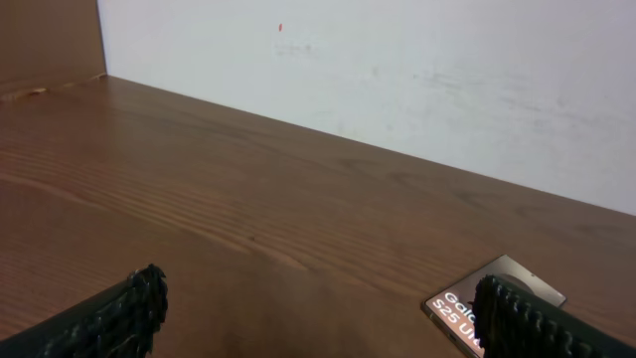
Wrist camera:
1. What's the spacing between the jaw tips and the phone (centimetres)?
~26.1 cm
